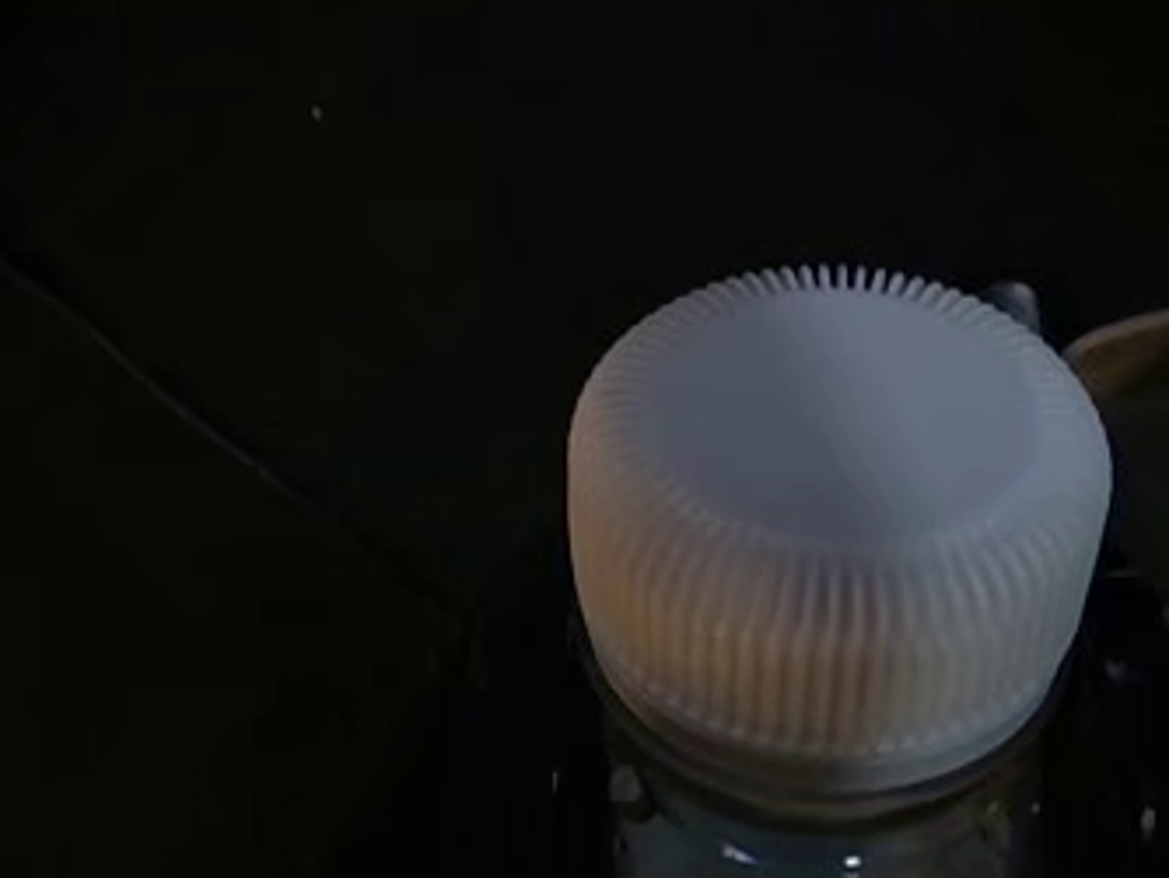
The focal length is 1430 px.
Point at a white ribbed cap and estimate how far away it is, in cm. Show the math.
Location: (841, 477)
Endpoints: (572, 535), (1100, 535)
Span in pixels = 1100 - 572 = 528 px
Actual span ≈ 2.8 cm
Depth = focal length * actual span / span in pixels = 1430 * 2.8 / 528 = 7.6 cm
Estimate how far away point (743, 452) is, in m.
0.073
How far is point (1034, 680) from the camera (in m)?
0.074
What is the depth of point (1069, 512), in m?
0.073
